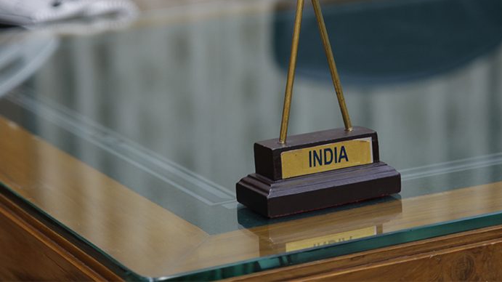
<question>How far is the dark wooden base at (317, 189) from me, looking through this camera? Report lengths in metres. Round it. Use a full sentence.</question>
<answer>From where the picture was taken, the dark wooden base at (317, 189) is about 0.82 m away.</answer>
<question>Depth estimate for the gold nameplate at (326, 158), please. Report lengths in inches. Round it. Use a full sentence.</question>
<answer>The camera sees the gold nameplate at (326, 158) at a depth of 33 in.</answer>
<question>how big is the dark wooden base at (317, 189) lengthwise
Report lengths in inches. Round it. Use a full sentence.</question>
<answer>Tip to tip, the dark wooden base at (317, 189) measures about 3 in.</answer>
